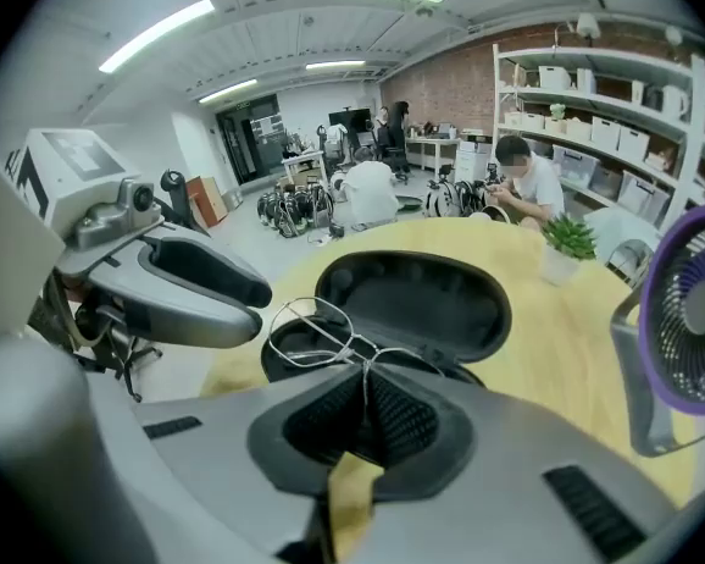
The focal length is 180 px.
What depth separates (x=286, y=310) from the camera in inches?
8.28

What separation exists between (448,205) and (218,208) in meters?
4.02

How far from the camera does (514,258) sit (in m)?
0.20

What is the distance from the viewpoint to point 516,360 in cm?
11.6

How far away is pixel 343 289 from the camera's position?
0.20 meters

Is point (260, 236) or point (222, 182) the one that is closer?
point (260, 236)

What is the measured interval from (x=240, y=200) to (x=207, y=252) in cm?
510.9

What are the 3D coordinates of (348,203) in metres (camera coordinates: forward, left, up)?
(2.531, 0.071, 1.144)

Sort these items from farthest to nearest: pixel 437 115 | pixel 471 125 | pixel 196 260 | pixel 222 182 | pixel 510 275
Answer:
1. pixel 222 182
2. pixel 437 115
3. pixel 471 125
4. pixel 510 275
5. pixel 196 260

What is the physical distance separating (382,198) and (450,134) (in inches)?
88.59

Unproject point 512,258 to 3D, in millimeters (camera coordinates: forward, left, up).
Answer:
(201, -223, 31)

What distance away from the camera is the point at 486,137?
1715mm

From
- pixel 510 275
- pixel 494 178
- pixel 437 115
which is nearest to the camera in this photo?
pixel 510 275

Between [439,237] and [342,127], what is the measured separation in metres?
4.23

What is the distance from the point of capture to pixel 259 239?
212.1cm

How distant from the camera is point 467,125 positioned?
2045 mm

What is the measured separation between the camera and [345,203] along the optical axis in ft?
8.34

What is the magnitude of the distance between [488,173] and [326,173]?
2.32 m

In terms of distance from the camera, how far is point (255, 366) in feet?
0.52

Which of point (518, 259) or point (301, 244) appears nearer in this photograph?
point (518, 259)

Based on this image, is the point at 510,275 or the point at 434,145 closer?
the point at 510,275

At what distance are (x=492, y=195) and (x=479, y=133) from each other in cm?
178.5

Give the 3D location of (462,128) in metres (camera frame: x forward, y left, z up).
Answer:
(2.157, -1.808, 2.545)
